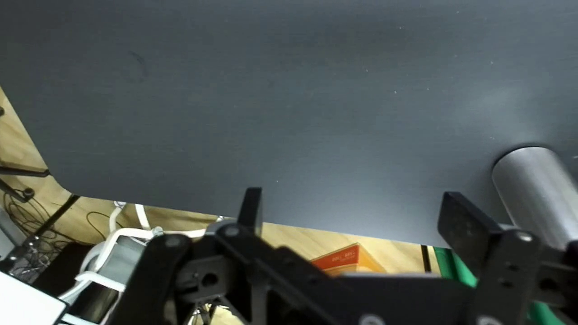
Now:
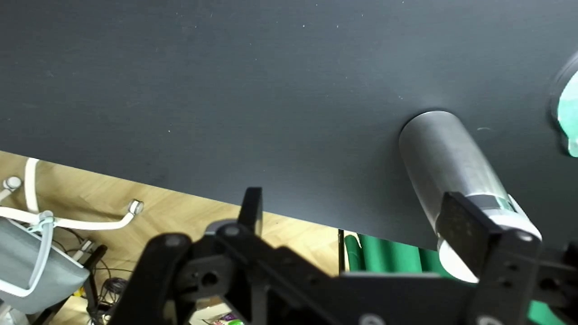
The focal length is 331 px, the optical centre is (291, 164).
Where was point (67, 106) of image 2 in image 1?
[193, 170]
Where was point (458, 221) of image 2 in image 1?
on the gripper
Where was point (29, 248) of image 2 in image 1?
hidden
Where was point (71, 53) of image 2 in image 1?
[195, 132]
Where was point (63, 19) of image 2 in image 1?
[188, 109]
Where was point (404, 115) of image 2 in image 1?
[496, 151]
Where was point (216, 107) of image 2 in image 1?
[317, 160]
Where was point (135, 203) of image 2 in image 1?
hidden
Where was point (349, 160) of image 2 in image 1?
[441, 191]
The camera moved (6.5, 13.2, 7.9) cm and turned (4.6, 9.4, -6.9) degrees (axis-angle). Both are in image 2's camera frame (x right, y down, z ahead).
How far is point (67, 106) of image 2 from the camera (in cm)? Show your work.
In image 1: (193, 170)
Lens distortion: small
Corrected for the turn = (193, 170) rotated by (-4.6, -9.4, 6.9) degrees = (128, 182)
Shift in y = 182 - 106 = 76 px
Pixels from centre = 182 - 164 = 18 px
Depth = (focal length * move down - pixels from centre * move ahead) / shift = (331 * 13.2 - 18 * 7.9) / 76 = (4369.2 - 142.2) / 76 = 4227 / 76 = 55.6 cm
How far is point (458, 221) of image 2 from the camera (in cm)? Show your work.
In image 1: it moves with the camera, so can't triangulate
Depth ~ 14.5 cm
